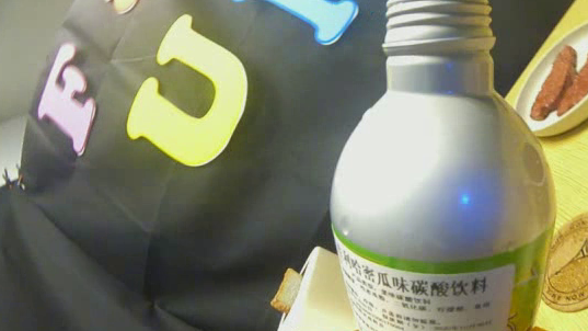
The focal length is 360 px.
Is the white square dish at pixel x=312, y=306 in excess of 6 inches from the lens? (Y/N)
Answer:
Y
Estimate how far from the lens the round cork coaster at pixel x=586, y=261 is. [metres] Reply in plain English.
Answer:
The distance between the lens and the round cork coaster at pixel x=586, y=261 is 0.196 metres.
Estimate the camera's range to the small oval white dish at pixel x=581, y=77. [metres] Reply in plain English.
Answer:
Along the camera's viewing axis, the small oval white dish at pixel x=581, y=77 is 0.315 metres out.
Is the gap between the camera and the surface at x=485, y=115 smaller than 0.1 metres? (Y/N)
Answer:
Y
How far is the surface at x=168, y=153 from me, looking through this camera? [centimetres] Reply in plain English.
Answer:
The surface at x=168, y=153 appears at a camera distance of 80.1 centimetres.
